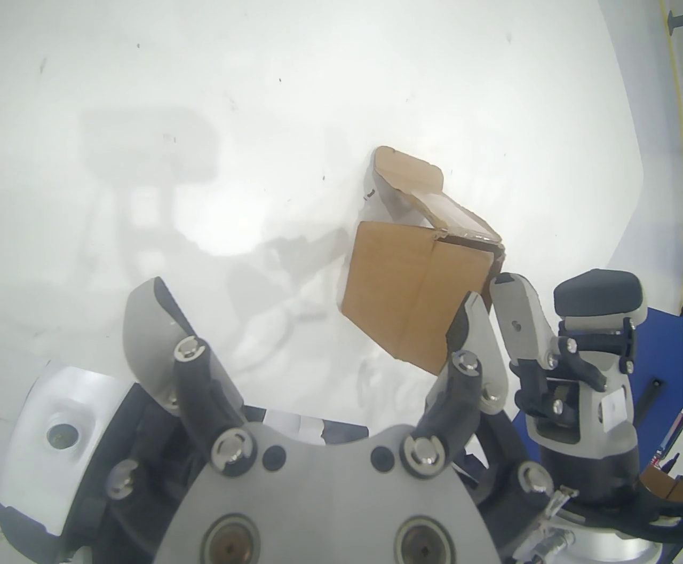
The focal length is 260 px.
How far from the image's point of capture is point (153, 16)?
12.4cm

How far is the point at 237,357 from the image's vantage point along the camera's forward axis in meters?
0.203

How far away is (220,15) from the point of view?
136 mm

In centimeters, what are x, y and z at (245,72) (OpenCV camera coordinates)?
(-5.3, -12.8, 15.0)

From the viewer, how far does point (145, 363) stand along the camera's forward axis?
8.3 cm

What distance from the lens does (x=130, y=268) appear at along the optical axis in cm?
15.6

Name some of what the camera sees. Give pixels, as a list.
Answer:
- carton (413,288)

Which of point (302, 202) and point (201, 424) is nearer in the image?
point (201, 424)

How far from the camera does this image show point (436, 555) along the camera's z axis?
45mm

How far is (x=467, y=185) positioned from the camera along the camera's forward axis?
250 millimetres

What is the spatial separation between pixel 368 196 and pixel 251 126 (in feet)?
0.326

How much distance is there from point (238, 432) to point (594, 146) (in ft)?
1.743

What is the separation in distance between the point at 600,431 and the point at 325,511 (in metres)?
0.171

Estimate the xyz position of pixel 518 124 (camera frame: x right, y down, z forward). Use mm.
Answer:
(198, -166, 257)

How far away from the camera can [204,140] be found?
0.499 ft

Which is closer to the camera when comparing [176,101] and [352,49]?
[176,101]

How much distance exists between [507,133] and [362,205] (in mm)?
187

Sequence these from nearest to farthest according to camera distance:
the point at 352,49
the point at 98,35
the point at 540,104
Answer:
the point at 98,35
the point at 352,49
the point at 540,104
